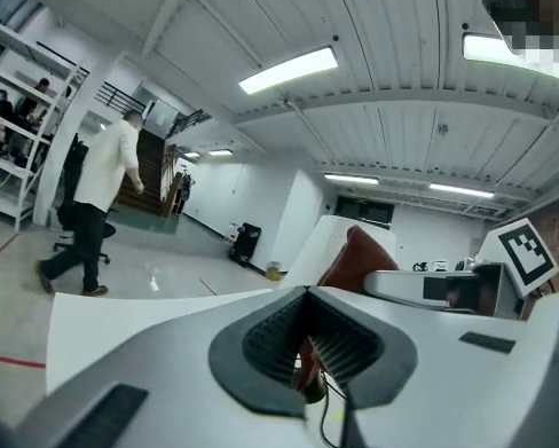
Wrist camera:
Q: depth of the spot at (x=182, y=81)
[m]
A: ~2.21 m.
Q: If I'm looking through this camera, how far away is the spot at (x=415, y=150), in m?
A: ~2.19 m.
Q: Is the spot at (x=359, y=276) at a shallower depth than the spot at (x=198, y=88)? Return a boolean.
A: True
Q: Tell me how much more distant the spot at (x=277, y=272) is than the spot at (x=418, y=152). [m]
A: ~1.31 m.
Q: Please tell me the depth of the spot at (x=428, y=254) as seen from the camera. [m]
A: ~3.55 m.
Q: The spot at (x=415, y=150) from the spot at (x=182, y=81), distance, in m?
A: ~4.15 m.
